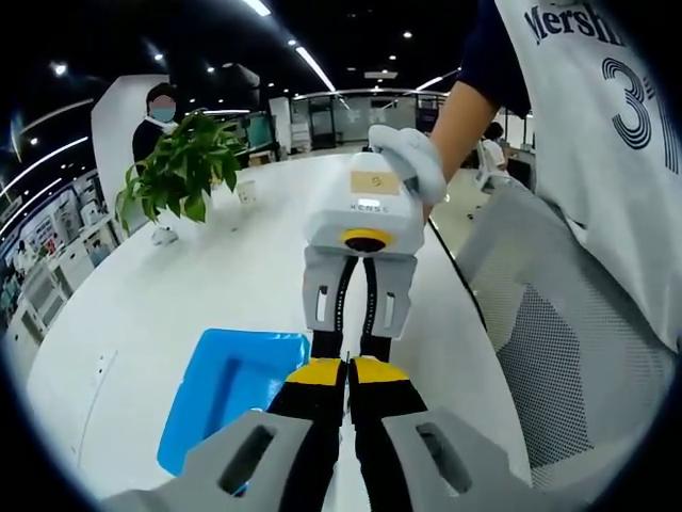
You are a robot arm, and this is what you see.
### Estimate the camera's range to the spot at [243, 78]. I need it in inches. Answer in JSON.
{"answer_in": 46.1}

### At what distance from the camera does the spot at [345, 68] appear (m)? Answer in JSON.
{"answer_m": 4.072}

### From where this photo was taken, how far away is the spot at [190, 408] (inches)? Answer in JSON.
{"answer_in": 5.8}

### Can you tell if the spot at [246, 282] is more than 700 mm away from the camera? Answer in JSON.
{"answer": false}

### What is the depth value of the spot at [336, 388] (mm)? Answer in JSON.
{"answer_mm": 81}

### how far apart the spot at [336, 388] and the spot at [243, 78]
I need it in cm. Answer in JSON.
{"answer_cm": 193.4}

